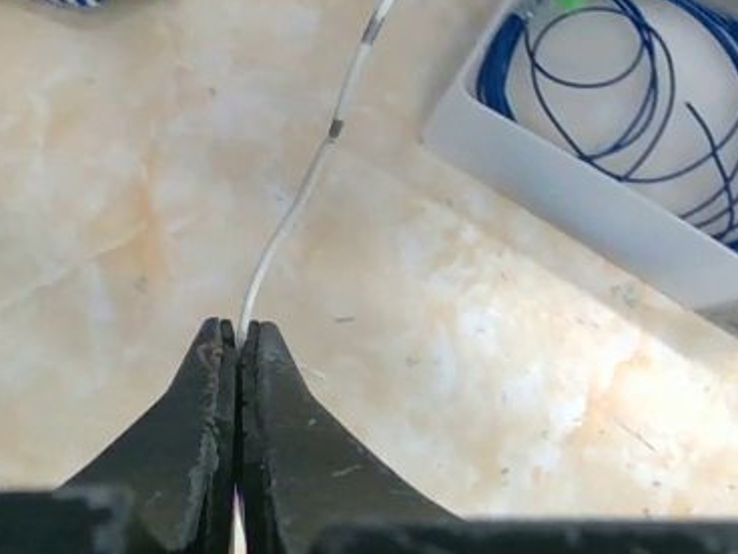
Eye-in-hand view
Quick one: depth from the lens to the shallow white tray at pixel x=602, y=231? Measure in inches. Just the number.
14.1
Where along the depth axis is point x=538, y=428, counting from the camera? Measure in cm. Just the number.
36.0
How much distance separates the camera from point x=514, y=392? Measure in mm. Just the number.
360
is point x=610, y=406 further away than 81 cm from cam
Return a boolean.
false
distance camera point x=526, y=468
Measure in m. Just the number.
0.356
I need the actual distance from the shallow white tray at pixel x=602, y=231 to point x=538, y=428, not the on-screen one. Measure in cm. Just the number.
8.2
